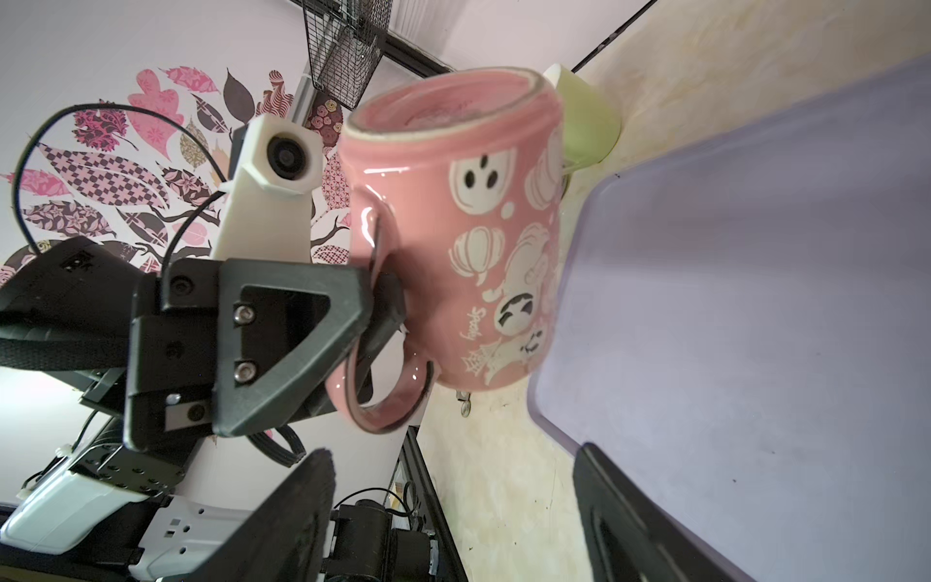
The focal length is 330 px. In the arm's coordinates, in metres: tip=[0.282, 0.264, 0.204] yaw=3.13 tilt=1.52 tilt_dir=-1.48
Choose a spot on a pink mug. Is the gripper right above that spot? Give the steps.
Pink mug: pixel (451, 148)
Going straight down, the gripper lands: below the image
Error right in the image ≈ 0.066 m
Error up in the image ≈ 0.040 m
Image right, in the arm's axes = (cos(yaw), sin(yaw)) = (cos(3.13), sin(3.13)) = (-1.000, 0.012)
Image up, in the arm's axes = (-sin(yaw), cos(yaw)) = (-0.012, -1.000)
Move = error right × image right + error up × image up = 0.066 × (-1.000, 0.012) + 0.040 × (-0.012, -1.000) = (-0.066, -0.039) m
New position = tip + move = (0.282, 0.264) + (-0.066, -0.039) = (0.216, 0.225) m
Distance to move = √((-0.066)² + (-0.039)²) = 0.077 m
Lined up (within 0.02 m)? 0.077 ≥ 0.02, so no
